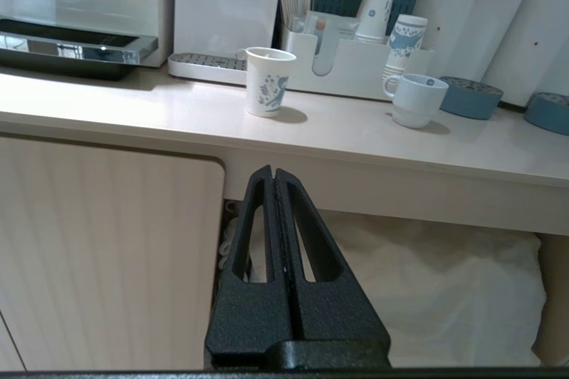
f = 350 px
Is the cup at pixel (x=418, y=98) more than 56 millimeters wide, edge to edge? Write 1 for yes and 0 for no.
1
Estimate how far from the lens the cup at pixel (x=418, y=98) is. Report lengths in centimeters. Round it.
55 centimeters, roughly.
